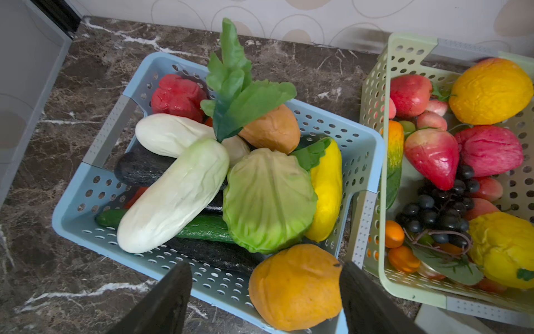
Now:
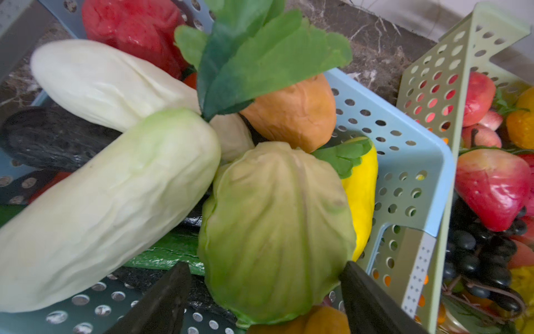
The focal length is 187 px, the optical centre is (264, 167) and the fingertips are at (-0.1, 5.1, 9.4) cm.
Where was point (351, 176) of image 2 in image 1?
[319, 164]
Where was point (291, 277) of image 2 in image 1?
[269, 211]
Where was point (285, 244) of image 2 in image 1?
[266, 197]
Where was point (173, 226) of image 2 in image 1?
[209, 199]
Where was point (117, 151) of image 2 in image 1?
[178, 164]
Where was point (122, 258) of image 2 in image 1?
[185, 218]
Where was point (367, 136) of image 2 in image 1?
[329, 136]
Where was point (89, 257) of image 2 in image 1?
[171, 216]
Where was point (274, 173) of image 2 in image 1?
[256, 163]
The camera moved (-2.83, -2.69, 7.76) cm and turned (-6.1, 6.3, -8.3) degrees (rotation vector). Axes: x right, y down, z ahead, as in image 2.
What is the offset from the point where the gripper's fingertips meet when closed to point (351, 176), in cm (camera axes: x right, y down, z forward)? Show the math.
Match in image 1: (319, 164)
Lens distortion: small
Without the rotation = (319, 164) rotated by (6.1, -6.3, 8.3) degrees = (299, 151)
Disparity in x = 299 − 351 = -52 px
Pixels from centre = 299 − 264 = 35 px
Depth = (focal length × move right − pixels from centre × move ahead) ÷ disparity = (187 × (-2.83) − 35 × 7.76) ÷ (-52) = (-529.21 − 271.6) ÷ (-52) = -800.81 ÷ (-52) = 15.4 cm
Right of the camera = (x − centre x) × depth ÷ focal length = (351 − 264) × 15.4 ÷ 187 = 7.2 cm
Down from the camera = (y − centre y) × depth ÷ focal length = (176 − 167) × 15.4 ÷ 187 = 0.7 cm
Offset = (right, down, depth) − fingertips = (7.2, 0.7, 15.4) − (-0.1, 5.1, 9.4) = (7.3, -4.4, 6.0) cm
Would the fingertips close on that exact spot? no
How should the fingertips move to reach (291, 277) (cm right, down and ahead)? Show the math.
Match in image 1: (269, 211)
Lens distortion: small
Without the rotation = (269, 211) rotated by (6.1, -6.3, 8.3) degrees = (244, 189)
Disparity in y = 189 − 277 = -88 px
Pixels from centre = 189 − 167 = 22 px
Depth = (focal length × move down − pixels from centre × move ahead) ÷ disparity = (187 × (-2.69) − 22 × 7.76) ÷ (-88) = (-503.03 − 170.72) ÷ (-88) = -673.75 ÷ (-88) = 7.7 cm
Right of the camera ≈ 1.1 cm
Down from the camera ≈ 4.2 cm
Offset = (right, down, depth) − fingertips = (1.1, 4.2, 7.7) − (-0.1, 5.1, 9.4) = (1.2, -0.9, -1.7) cm
Would the fingertips close on that exact spot? maybe
